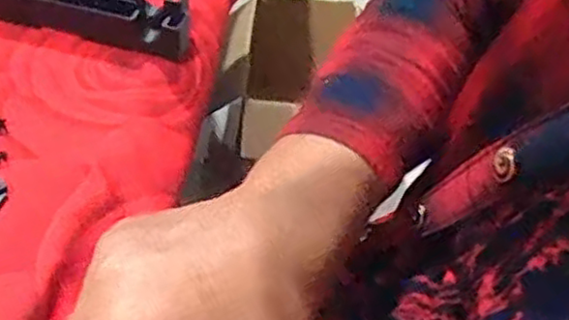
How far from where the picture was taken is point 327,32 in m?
1.300

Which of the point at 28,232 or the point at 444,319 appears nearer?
the point at 444,319

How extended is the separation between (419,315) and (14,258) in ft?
0.689

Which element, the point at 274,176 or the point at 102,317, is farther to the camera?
the point at 274,176

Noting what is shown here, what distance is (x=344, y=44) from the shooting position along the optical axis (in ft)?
1.204

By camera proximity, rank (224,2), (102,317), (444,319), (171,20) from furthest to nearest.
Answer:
(224,2) > (171,20) > (444,319) > (102,317)

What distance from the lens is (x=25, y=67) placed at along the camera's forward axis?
482 mm

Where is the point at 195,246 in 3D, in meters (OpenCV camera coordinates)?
(-0.033, 0.032, 0.254)

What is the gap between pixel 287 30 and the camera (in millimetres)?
1246

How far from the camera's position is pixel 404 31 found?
36.0cm

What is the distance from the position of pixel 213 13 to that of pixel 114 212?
9.47 inches

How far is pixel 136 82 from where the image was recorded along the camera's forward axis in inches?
19.19

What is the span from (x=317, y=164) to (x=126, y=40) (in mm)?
262

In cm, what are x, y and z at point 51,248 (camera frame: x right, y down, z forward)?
(-12.7, 4.9, 36.4)

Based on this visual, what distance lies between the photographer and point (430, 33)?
1.165 ft

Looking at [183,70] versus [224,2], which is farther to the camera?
[224,2]

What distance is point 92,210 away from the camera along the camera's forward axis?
393 mm

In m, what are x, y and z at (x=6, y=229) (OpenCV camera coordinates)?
(-0.156, 0.039, 0.370)

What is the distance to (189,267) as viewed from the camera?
0.809ft

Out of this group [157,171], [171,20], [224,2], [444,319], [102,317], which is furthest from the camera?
[224,2]

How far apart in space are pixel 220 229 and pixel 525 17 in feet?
0.429

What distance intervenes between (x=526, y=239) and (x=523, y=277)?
0.013m

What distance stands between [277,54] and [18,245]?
2.970ft
